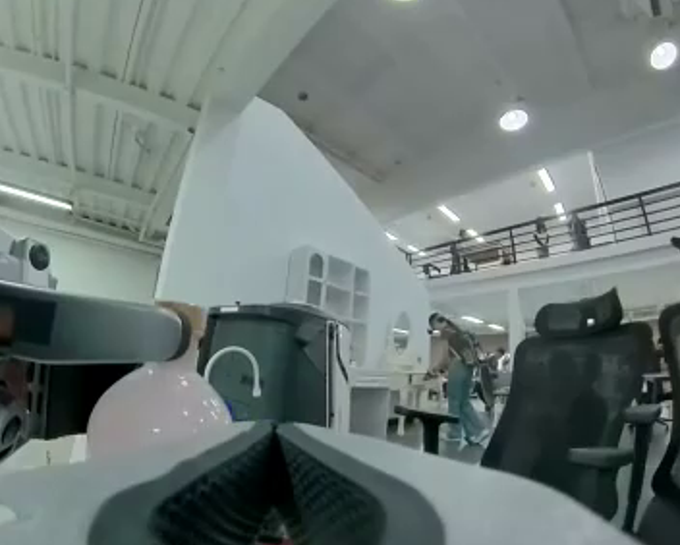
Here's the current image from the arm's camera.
Q1. How far does the surface at column 95, row 87 lie from the point of view of this shot?
1) 3.2 ft
2) 10.2 ft
3) 4.7 ft
4) 6.9 ft
A1. 3

Q2. Quick sanity check: the surface at column 45, row 159 more than 5 ft out from the camera?
1) No
2) Yes
A2. 2

Q3. What depth does the camera see the surface at column 271, row 213 at?
1) 9.4 ft
2) 2.4 ft
3) 6.0 ft
4) 3.8 ft
A3. 1

Q4. Depth estimate for the surface at column 402, row 339, please.
1) 6.7 ft
2) 13.5 ft
3) 54.6 ft
4) 27.2 ft
A4. 2

Q5. The surface at column 95, row 87 from the surface at column 271, row 213, distance?
1) 6.3 ft
2) 3.2 ft
A5. 1

Q6. What is the depth separation between the surface at column 219, row 24 and the surface at column 451, row 97, the farther of the two?
1) 12.3 ft
2) 6.6 ft
3) 22.6 ft
A6. 1

Q7. Is the surface at column 234, row 196 less than 13 ft from the camera?
1) No
2) Yes
A7. 2

